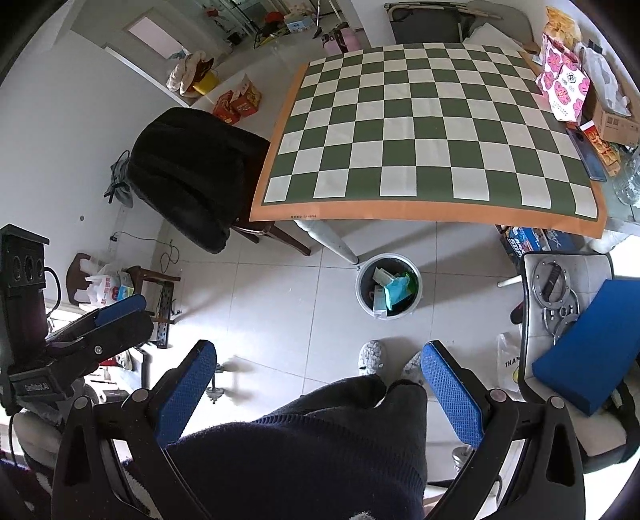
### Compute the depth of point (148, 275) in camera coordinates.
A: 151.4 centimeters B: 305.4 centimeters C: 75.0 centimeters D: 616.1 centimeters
A

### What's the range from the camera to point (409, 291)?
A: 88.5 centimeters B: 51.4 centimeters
A

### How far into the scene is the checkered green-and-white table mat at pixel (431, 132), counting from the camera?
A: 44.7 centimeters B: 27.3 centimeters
A

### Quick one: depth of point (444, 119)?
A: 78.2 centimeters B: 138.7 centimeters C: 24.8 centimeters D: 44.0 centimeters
D

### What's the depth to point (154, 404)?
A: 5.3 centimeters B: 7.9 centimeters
B

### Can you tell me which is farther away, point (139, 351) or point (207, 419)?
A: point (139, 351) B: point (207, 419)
A

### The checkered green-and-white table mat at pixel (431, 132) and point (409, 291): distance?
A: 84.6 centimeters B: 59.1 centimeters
B

